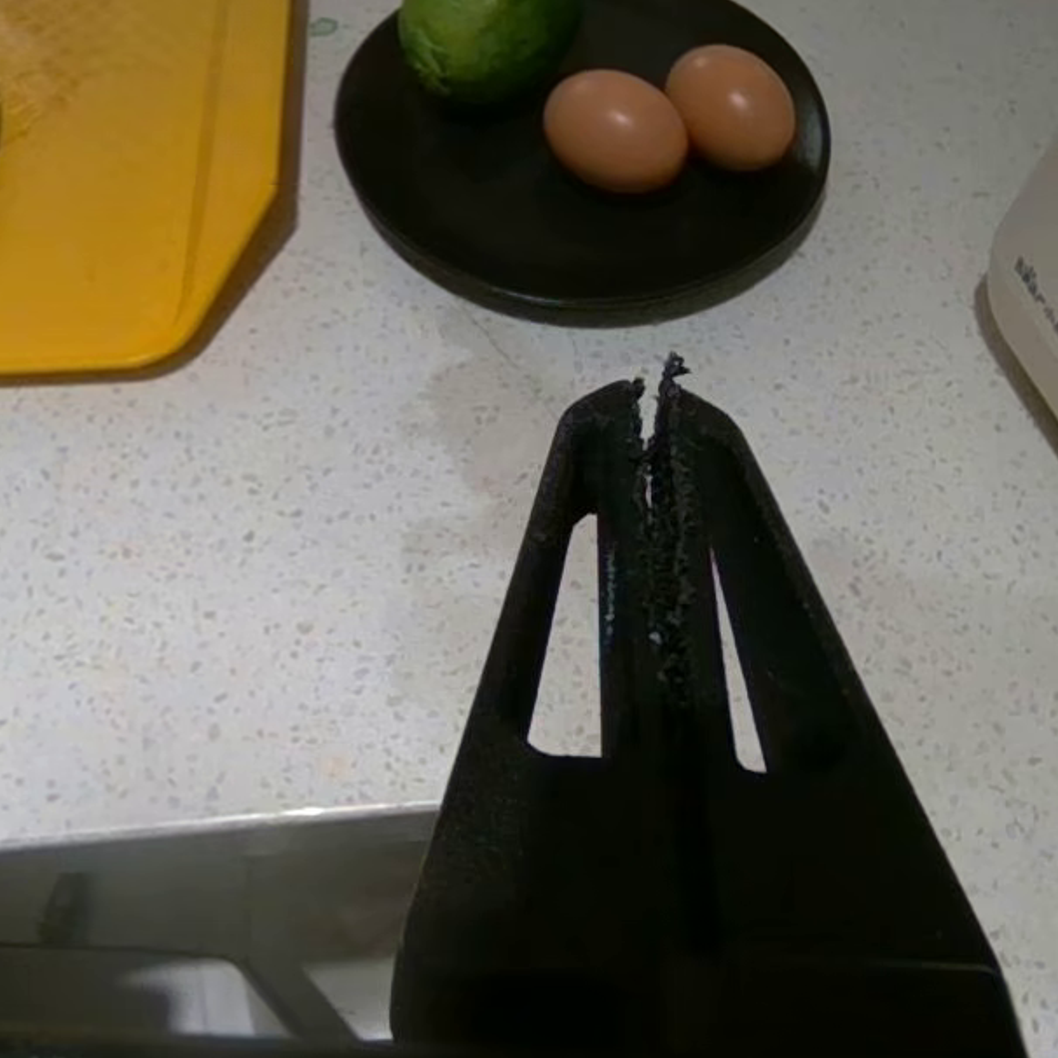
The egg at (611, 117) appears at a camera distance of 428 mm.
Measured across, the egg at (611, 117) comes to 54 mm.
